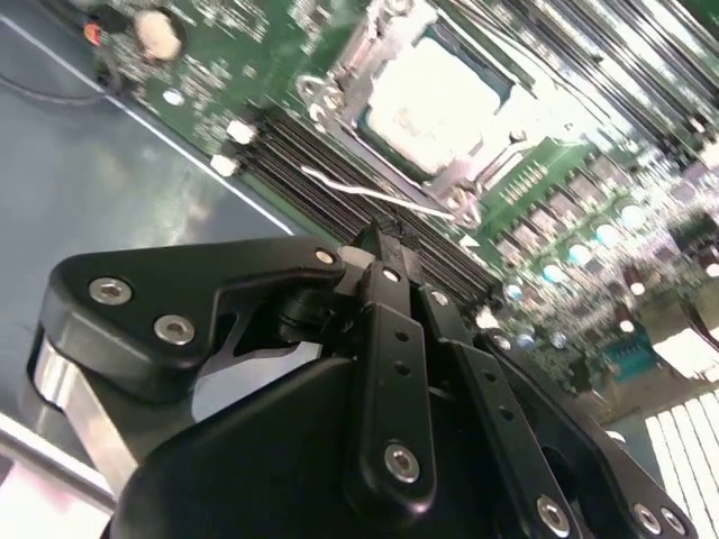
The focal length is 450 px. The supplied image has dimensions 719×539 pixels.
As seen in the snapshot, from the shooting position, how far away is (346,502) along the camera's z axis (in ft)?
0.20

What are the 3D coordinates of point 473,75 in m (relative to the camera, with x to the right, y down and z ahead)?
(0.044, -0.073, 0.168)

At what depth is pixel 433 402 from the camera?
3.51 inches

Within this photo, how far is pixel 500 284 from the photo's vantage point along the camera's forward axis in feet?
0.72

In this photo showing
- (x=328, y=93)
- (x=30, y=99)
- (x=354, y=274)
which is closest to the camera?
(x=354, y=274)

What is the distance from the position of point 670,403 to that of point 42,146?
0.33 m

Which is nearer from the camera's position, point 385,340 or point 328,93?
point 385,340

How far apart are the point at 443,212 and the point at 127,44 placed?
0.17 m

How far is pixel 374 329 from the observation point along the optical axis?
0.293ft

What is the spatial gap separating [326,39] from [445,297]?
12.1 cm

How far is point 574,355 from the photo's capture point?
23.7 cm

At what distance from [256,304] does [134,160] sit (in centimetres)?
17.1

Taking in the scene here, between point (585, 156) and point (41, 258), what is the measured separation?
32.1 centimetres

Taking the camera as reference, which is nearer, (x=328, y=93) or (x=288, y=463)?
(x=288, y=463)

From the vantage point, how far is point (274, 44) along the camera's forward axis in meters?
0.19

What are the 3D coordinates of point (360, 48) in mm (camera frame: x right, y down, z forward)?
(1, -86, 175)

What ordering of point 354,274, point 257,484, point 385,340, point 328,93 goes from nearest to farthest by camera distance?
point 257,484
point 385,340
point 354,274
point 328,93

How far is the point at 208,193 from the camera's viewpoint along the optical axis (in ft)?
0.73

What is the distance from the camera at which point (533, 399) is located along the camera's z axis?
0.336 feet

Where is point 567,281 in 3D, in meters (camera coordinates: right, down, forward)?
(0.101, 0.007, 0.213)

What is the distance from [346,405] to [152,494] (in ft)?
0.11

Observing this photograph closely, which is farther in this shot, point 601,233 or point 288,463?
point 601,233

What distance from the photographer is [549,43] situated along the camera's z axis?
0.16 meters
